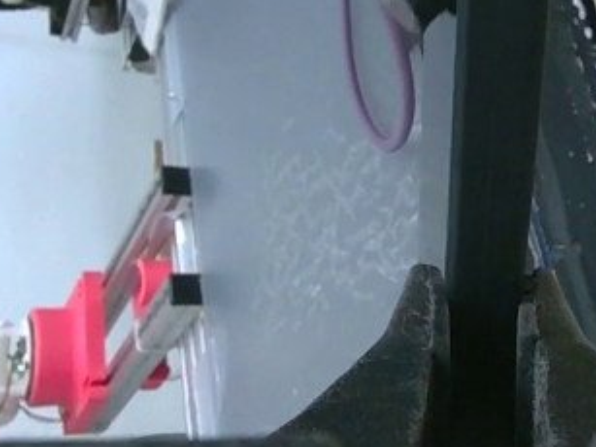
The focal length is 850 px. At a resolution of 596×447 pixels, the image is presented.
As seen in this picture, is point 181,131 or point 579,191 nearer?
point 579,191

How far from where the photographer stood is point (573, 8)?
33.8 cm

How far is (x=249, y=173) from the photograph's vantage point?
0.68 m

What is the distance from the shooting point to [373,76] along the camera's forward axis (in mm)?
496

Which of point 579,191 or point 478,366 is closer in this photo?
point 478,366

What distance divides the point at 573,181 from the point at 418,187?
0.391ft

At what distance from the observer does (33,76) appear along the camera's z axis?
2.89m

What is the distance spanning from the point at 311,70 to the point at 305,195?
84mm

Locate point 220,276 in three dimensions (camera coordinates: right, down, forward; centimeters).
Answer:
(-6.1, 4.4, 74.4)

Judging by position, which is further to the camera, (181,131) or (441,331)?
(181,131)

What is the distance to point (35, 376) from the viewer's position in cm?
95.7

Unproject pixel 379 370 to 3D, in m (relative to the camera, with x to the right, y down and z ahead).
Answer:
(0.009, 0.016, 0.096)

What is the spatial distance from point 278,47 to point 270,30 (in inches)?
0.83

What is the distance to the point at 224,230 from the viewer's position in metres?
0.74

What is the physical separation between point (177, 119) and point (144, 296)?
17.5 cm

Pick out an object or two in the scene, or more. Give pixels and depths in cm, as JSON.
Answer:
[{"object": "phone", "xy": [503, 63], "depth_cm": 10.4}]

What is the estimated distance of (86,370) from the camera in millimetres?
945

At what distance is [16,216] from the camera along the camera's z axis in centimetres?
274.4
